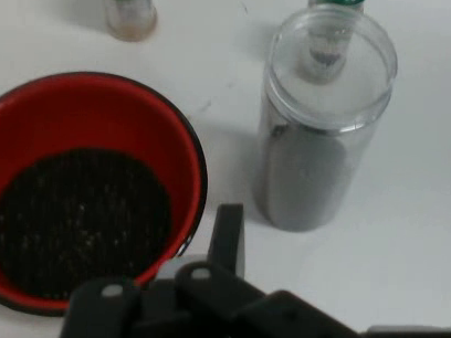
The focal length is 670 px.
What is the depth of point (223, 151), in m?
0.485
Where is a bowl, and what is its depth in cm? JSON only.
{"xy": [72, 84], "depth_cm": 43.2}
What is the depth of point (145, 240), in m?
0.425
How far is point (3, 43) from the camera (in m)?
0.507
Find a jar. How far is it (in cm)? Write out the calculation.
Location: (322, 126)
Edge pixels: (260, 108), (376, 128)
Size in pixels = sqrt((376 - 260)^2 + (128 - 108)^2) = 118 px
Physical size: about 5.8 cm
Depth = focal length * physical size / size in pixels = 670 * 5.8 / 118 = 32.9 cm
